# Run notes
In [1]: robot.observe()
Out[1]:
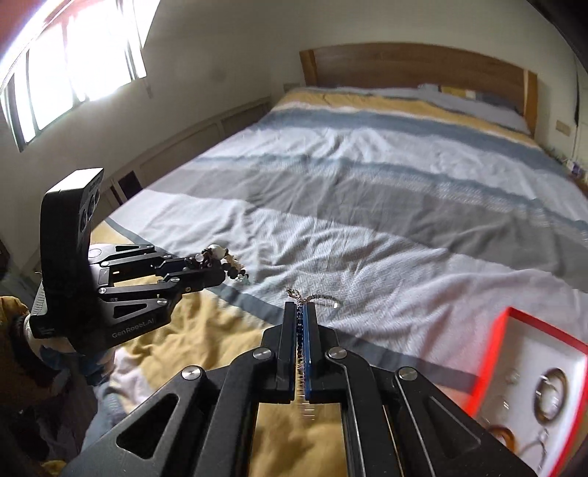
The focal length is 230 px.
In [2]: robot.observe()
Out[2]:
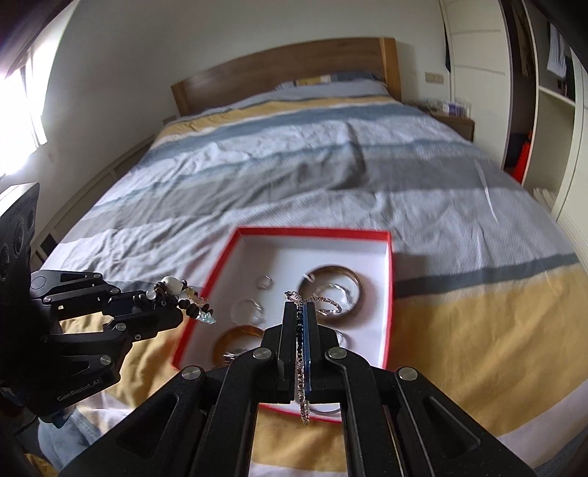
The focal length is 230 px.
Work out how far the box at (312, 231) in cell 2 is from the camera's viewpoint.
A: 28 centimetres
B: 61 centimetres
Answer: A: 28 centimetres
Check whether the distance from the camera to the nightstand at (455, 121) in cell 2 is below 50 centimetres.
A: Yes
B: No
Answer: B: No
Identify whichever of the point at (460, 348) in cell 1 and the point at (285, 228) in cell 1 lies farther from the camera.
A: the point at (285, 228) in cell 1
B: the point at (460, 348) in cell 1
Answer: A: the point at (285, 228) in cell 1
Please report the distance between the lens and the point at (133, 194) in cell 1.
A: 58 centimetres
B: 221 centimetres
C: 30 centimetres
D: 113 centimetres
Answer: D: 113 centimetres
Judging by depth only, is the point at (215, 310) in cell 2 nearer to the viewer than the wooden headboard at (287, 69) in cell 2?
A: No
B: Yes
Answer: B: Yes
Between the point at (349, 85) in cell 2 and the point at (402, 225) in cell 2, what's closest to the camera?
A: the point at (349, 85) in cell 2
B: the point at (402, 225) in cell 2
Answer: B: the point at (402, 225) in cell 2
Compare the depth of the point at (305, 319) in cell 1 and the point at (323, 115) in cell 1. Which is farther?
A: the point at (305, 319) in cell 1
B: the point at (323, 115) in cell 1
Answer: B: the point at (323, 115) in cell 1
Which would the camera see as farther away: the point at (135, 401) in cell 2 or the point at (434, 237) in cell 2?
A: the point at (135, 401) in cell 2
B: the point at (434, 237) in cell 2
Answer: B: the point at (434, 237) in cell 2
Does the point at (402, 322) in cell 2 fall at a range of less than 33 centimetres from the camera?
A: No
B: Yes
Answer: B: Yes
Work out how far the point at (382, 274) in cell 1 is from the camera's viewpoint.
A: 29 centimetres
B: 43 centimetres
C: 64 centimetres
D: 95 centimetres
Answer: A: 29 centimetres
